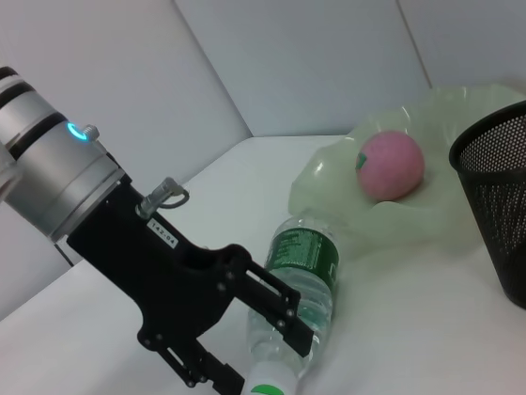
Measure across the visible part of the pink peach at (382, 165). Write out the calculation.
True span: about 6.3 cm
Opposite edges: (355, 167), (425, 164)
Span in pixels = sqrt((425 - 355)^2 + (167 - 164)^2) = 70 px
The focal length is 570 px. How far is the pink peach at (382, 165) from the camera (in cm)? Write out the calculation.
Depth = focal length * true span / span in pixels = 570 * 6.3 / 70 = 51.3 cm
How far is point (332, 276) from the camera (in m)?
0.44
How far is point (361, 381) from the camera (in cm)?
37.2
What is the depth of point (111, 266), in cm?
33.1
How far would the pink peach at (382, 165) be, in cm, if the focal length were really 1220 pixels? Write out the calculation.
Depth = focal length * true span / span in pixels = 1220 * 6.3 / 70 = 109.8 cm
